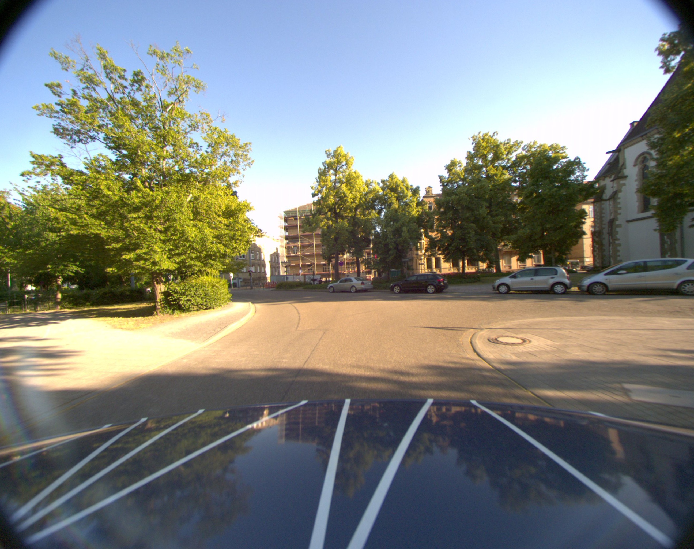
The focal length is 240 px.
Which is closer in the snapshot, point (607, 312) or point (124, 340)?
point (124, 340)

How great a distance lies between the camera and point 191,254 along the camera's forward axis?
33.6 ft

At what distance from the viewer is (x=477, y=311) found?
9.52 m

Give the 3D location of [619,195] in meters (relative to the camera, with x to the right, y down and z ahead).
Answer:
(26.05, -7.81, 23.38)

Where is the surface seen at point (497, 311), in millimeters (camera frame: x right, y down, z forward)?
(5833, 1317, 9542)

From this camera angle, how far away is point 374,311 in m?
10.9

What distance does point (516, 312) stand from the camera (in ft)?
30.0

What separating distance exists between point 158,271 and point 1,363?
3.87 metres

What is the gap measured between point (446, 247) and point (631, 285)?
42.8ft

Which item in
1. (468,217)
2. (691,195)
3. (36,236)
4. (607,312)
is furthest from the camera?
(468,217)

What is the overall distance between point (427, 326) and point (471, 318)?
214 cm

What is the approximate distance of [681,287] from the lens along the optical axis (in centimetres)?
994

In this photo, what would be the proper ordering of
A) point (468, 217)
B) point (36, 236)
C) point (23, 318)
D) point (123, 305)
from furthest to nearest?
point (468, 217) > point (123, 305) > point (36, 236) > point (23, 318)

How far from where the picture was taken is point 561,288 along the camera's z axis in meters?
12.4

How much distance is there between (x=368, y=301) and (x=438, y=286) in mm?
5340

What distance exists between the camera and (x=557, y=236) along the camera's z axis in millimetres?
15280

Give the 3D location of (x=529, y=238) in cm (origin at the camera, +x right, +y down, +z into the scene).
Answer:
(1203, -256, 1617)

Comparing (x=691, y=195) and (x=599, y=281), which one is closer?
(x=599, y=281)

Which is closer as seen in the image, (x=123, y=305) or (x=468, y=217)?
(x=123, y=305)

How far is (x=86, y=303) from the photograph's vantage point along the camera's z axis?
19759 mm

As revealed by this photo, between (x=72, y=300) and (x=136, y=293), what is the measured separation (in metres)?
4.38

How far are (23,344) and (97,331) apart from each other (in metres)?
1.80

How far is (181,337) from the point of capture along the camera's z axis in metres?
7.56
